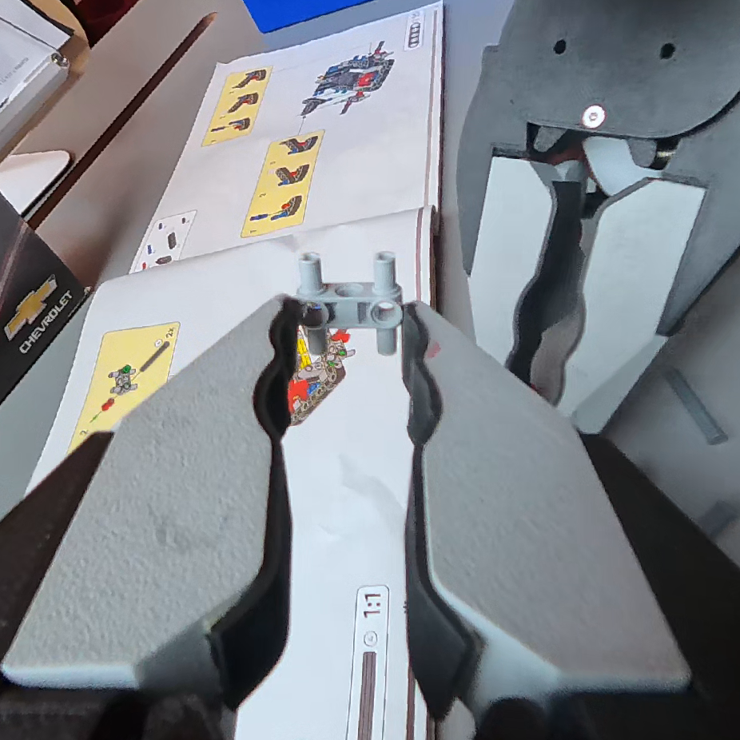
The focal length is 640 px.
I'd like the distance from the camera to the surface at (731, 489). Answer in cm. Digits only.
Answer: 20.5
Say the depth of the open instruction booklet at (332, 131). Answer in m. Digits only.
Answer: 0.417
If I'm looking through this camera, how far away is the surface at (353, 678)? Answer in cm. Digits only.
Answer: 20.3
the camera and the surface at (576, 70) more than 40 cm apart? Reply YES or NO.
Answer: NO
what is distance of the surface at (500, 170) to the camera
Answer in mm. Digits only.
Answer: 207
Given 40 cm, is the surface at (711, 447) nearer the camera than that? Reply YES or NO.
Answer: YES
